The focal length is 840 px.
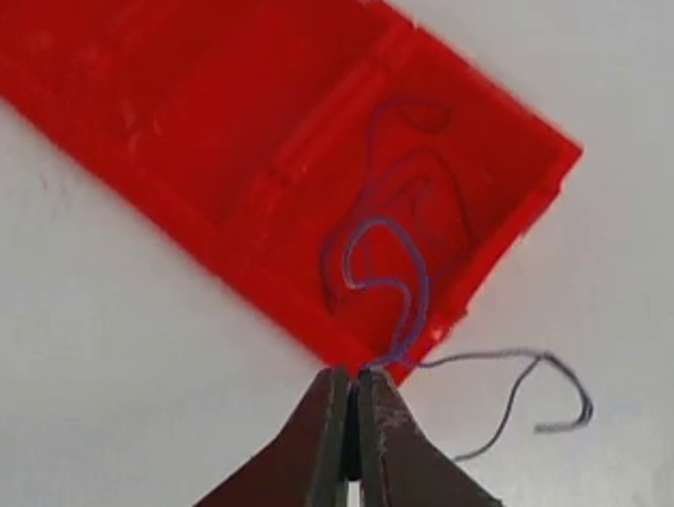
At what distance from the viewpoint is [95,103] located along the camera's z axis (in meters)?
0.475

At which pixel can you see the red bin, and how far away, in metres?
(187, 41), 0.516 metres

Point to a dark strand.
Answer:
[424,279]

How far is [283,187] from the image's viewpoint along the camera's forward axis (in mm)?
446

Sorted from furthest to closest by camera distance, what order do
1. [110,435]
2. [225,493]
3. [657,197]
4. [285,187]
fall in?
[657,197] > [110,435] > [285,187] > [225,493]

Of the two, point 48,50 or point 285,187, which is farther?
point 48,50

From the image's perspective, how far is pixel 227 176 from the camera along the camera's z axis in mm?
530

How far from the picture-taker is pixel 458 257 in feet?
1.691

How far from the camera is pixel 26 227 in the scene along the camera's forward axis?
0.518m

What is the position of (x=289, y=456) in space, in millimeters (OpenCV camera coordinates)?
(-6, 24, 100)

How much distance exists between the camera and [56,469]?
477 mm

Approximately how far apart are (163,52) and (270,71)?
0.077m

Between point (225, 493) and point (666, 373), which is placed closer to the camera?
point (225, 493)

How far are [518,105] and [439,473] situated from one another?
395 millimetres

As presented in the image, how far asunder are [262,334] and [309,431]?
1.299 feet

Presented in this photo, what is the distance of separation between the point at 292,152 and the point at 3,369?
0.213m

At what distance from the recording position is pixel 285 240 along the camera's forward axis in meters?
0.502

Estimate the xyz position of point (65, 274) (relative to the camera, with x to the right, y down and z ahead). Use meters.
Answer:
(-0.164, 0.013, 0.510)

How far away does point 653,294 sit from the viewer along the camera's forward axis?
1.706 feet
